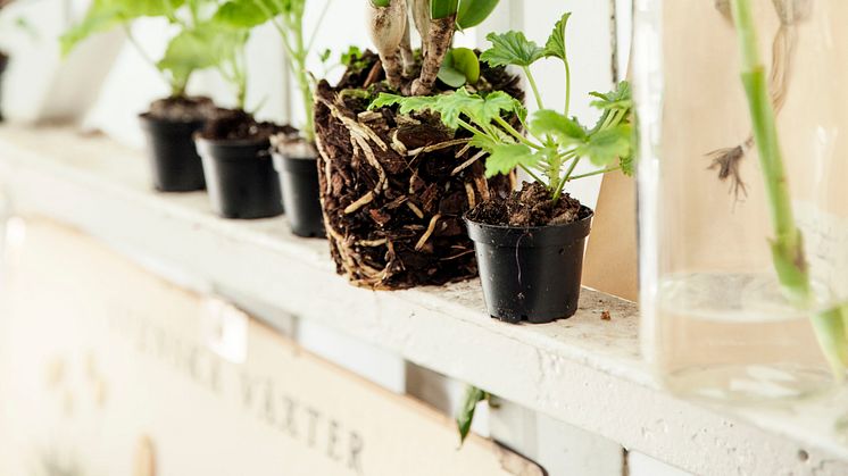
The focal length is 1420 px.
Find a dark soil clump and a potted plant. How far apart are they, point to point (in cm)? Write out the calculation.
Dark soil clump: pixel (398, 184), depth ≈ 84.7 cm
Potted plant: pixel (549, 157), depth ≈ 77.2 cm
Difference in the image plane ≈ 8.4 cm
Depth difference = 84.7 − 77.2 = 7.5 cm
Total distance = √(difference in the image plane² + depth difference²) = √(8.4² + 7.5²) = 11.3 cm
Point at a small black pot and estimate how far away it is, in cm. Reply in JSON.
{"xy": [531, 269], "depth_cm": 78.4}
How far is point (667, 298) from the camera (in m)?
0.710
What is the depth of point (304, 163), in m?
0.961
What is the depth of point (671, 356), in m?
0.707
